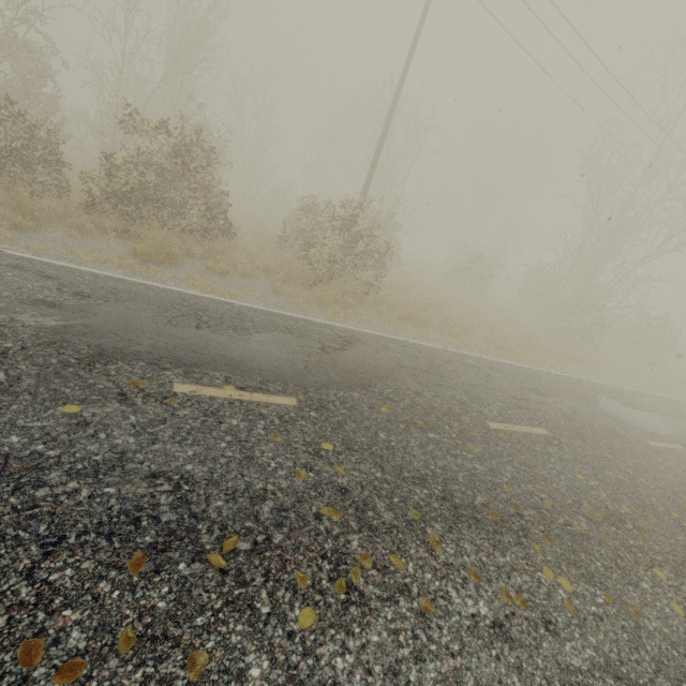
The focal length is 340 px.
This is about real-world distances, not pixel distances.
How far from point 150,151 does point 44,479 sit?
1084 cm

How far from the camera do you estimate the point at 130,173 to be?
9242mm

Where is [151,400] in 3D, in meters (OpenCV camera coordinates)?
(-2.07, 0.62, 3.71)

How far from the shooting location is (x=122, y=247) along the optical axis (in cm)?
864

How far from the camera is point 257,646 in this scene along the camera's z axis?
2172 millimetres

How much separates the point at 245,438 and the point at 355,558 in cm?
160

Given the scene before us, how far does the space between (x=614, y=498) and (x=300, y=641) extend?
529 centimetres

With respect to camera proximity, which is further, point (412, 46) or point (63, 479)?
point (412, 46)

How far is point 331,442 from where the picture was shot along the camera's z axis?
4.12 metres

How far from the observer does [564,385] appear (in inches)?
400

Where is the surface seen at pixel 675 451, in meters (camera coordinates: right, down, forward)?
(7.76, 2.54, 8.00)

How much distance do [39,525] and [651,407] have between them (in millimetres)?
15044

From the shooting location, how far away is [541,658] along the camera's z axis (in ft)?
8.96

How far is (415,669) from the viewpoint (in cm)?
236

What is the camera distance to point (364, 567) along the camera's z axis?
2.87 metres

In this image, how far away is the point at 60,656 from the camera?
184cm

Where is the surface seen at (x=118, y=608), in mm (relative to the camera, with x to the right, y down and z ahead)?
(-1375, 1624, 2100)

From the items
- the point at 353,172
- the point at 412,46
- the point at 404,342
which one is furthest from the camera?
the point at 353,172

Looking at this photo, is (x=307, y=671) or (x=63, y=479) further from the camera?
(x=63, y=479)

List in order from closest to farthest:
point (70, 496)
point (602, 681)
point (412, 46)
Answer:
point (70, 496), point (602, 681), point (412, 46)

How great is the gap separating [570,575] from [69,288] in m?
7.64

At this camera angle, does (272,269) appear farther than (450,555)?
Yes

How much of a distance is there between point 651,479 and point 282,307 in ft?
27.0
